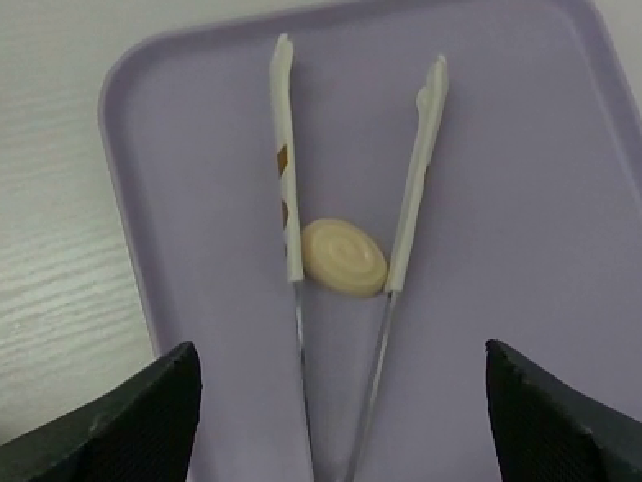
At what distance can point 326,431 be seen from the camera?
24.2cm

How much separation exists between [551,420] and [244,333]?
6.40 inches

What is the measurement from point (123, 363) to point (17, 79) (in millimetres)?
123

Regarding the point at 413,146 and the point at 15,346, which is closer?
the point at 15,346

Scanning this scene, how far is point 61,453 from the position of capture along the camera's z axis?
0.286ft

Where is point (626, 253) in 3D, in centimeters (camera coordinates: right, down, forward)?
(13.2, 0.5, 27.0)

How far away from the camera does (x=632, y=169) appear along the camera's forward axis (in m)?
0.280

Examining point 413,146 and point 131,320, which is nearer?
point 131,320

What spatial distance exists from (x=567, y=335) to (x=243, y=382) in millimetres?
134

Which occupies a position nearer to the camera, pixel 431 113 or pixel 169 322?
pixel 169 322

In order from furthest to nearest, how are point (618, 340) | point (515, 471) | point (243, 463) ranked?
point (618, 340), point (243, 463), point (515, 471)

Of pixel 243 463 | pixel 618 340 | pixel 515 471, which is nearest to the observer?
pixel 515 471

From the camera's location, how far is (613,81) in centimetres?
28.7

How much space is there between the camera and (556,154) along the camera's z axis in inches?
10.95

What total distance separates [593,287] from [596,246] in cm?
1.8

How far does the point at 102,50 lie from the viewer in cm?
27.2

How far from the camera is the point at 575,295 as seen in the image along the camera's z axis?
0.866 ft

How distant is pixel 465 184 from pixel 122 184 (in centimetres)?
14.1

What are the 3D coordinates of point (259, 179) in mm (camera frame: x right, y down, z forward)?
(-25, -25, 263)

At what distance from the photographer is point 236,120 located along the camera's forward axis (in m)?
0.269

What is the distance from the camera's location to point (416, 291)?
0.848 ft

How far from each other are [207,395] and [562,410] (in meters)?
0.165

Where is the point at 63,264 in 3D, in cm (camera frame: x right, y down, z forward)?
(-9.9, 0.9, 25.0)
